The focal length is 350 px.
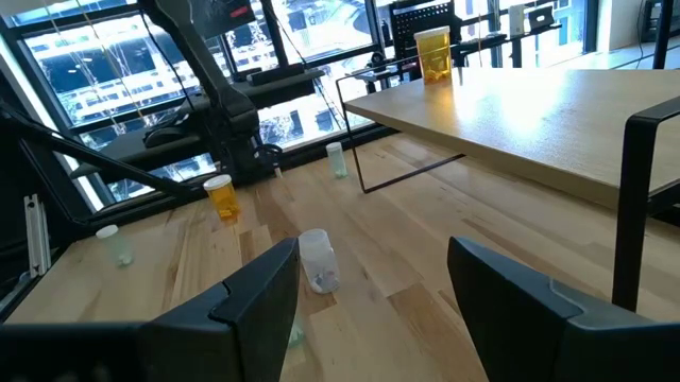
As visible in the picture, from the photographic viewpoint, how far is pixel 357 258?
1.295 feet

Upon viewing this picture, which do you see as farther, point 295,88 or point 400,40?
point 400,40

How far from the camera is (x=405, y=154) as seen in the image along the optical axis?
65.5 cm

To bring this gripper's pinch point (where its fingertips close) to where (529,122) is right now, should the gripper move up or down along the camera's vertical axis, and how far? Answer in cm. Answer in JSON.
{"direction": "up", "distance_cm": 6.9}

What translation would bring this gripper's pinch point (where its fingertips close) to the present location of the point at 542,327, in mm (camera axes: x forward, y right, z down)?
(-45, 26, 7)

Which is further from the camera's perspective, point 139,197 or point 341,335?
point 139,197

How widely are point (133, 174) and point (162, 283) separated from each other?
0.306 m

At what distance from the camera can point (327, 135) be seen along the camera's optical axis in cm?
85.3

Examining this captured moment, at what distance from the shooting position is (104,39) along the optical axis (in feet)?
8.844

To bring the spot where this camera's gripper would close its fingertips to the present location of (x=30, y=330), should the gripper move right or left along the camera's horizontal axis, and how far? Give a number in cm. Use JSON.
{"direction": "left", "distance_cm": 4.3}

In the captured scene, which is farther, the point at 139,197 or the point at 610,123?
the point at 139,197

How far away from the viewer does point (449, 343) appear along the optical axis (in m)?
0.267

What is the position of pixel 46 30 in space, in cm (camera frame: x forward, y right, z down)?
(258.1, -229.2, -123.4)

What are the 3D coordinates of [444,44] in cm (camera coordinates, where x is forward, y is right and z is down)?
(44.7, 12.5, -19.4)

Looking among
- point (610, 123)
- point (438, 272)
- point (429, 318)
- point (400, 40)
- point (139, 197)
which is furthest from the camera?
point (400, 40)

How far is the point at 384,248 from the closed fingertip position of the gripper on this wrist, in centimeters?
29.6

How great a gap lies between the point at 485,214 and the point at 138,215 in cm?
63.1

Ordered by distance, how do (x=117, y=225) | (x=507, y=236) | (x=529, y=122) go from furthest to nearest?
(x=117, y=225) > (x=507, y=236) > (x=529, y=122)

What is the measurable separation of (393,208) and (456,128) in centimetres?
22.3

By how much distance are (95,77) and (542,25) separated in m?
3.538

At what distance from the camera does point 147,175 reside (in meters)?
0.656

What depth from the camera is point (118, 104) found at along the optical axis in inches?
111.94

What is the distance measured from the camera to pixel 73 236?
2.102 ft

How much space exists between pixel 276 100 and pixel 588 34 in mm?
3973

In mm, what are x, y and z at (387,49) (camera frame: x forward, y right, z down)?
(3057, 345, -1280)

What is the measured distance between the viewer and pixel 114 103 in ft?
9.300

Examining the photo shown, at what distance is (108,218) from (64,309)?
0.888ft
